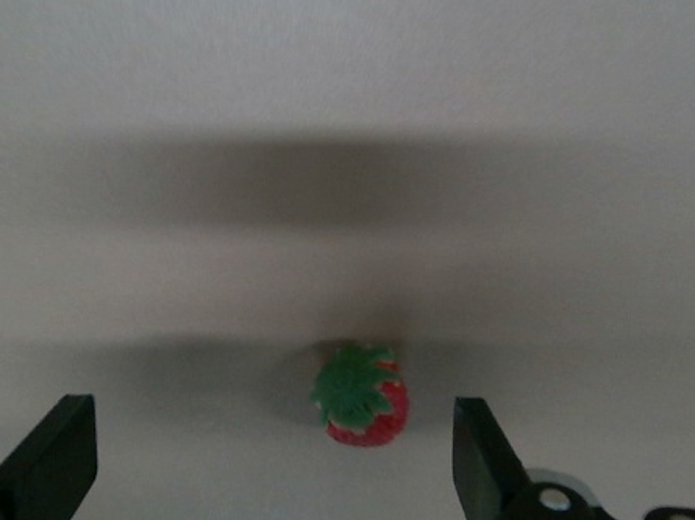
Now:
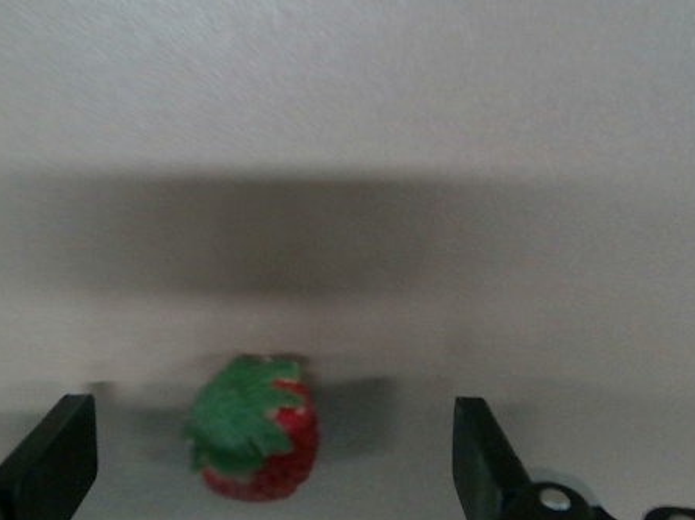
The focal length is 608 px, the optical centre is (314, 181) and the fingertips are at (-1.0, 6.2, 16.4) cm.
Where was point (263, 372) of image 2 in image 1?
[368, 355]
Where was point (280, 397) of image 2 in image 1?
[382, 374]
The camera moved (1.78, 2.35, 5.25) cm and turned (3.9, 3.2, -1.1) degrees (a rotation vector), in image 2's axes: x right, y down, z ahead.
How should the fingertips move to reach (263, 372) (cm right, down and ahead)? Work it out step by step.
Same point in image 1: (368, 355)
Lens distortion: small
Without the rotation = (368, 355) rotated by (-3.9, -3.2, 1.1) degrees = (331, 401)
Disparity in x = 331 − 263 = 68 px
Pixels from centre = 331 − 314 = 17 px
Depth = (focal length × move right − pixels from centre × move ahead) / disparity = (608 × 1.78 − 17 × 5.25) / 68 = (1082.24 − 89.25) / 68 = 992.99 / 68 = 14.6 cm
Right of the camera = (x − centre x) × depth / focal length = (263 − 314) × 14.6 / 608 = -1.2 cm
Down from the camera = (y − centre y) × depth / focal length = (372 − 181) × 14.6 / 608 = 4.6 cm
Offset = (right, down, depth) − fingertips = (-1.2, 4.6, 14.6) − (-1.0, 6.2, 16.4) = (-0.2, -1.6, -1.8) cm
Between the fingers? maybe
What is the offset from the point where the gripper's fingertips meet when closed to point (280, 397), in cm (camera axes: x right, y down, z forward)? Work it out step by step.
Same point in image 1: (382, 374)
Lens distortion: small
Without the rotation = (382, 374) rotated by (-3.9, -3.2, 1.1) degrees = (345, 421)
Disparity in x = 345 − 280 = 65 px
Pixels from centre = 345 − 314 = 31 px
Depth = (focal length × move right − pixels from centre × move ahead) / disparity = (608 × 1.78 − 31 × 5.25) / 65 = (1082.24 − 162.75) / 65 = 919.49 / 65 = 14.1 cm
Right of the camera = (x − centre x) × depth / focal length = (280 − 314) × 14.1 / 608 = -0.8 cm
Down from the camera = (y − centre y) × depth / focal length = (397 − 181) × 14.1 / 608 = 5.0 cm
Offset = (right, down, depth) − fingertips = (-0.8, 5.0, 14.1) − (-1.0, 6.2, 16.4) = (0.2, -1.2, -2.3) cm
Between the fingers? maybe
